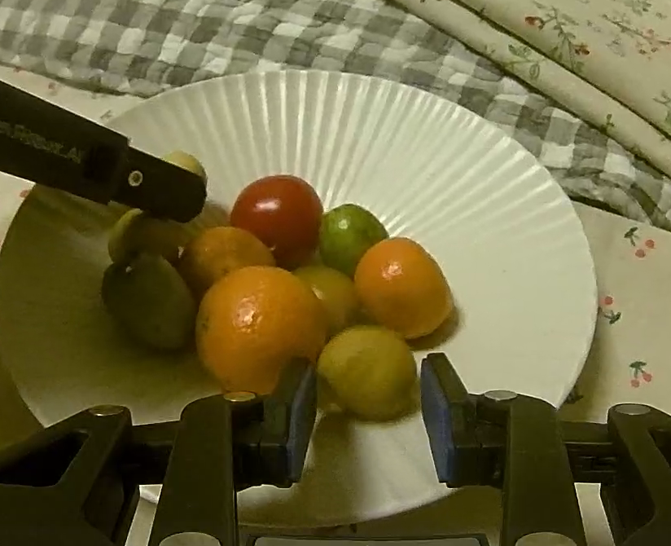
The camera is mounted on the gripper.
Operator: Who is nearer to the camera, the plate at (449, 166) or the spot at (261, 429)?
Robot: The spot at (261, 429).
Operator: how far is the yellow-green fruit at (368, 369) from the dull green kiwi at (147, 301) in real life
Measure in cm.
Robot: Roughly 7.2 cm.
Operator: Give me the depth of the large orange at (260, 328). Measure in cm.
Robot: Roughly 16.9 cm.
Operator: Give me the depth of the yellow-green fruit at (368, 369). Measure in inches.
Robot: Roughly 6.7 in.
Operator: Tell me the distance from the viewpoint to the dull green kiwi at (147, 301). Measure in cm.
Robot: Roughly 18.4 cm.
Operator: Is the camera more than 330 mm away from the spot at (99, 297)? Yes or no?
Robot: No.
